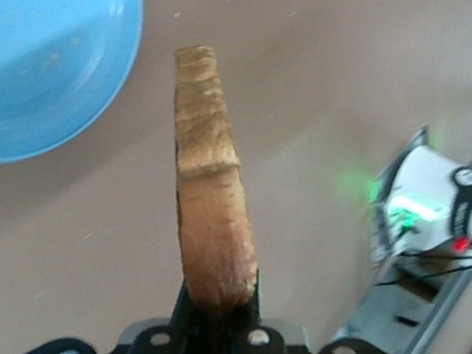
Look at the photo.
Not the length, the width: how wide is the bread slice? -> about 0.7 inches
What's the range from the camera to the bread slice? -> about 5.2 inches
